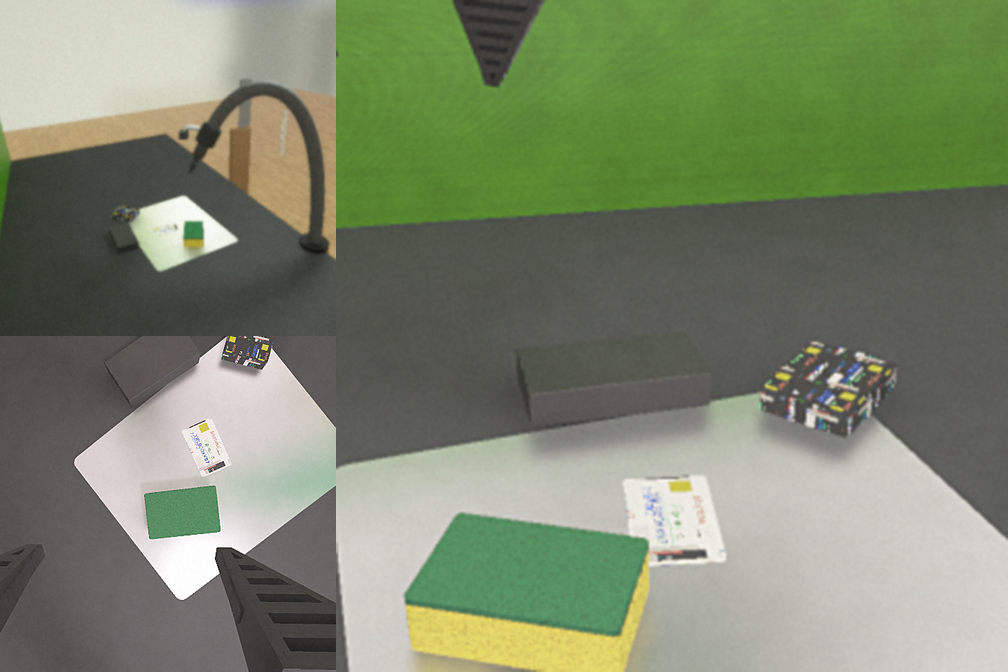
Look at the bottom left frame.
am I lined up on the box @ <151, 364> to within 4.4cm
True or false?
False.

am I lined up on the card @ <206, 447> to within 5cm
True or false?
False.

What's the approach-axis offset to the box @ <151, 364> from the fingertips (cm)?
33.4cm.

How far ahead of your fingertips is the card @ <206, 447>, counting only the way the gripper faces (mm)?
299mm.

